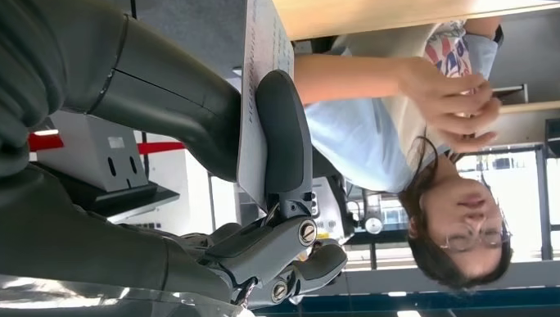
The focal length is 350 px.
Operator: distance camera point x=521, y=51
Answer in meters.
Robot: Approx. 2.53 m.
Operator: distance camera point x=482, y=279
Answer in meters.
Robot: Approx. 0.63 m.
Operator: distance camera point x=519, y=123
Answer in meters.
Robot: Approx. 2.49 m.
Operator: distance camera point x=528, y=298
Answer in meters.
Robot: Approx. 3.50 m.
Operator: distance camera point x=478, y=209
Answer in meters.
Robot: Approx. 0.64 m.
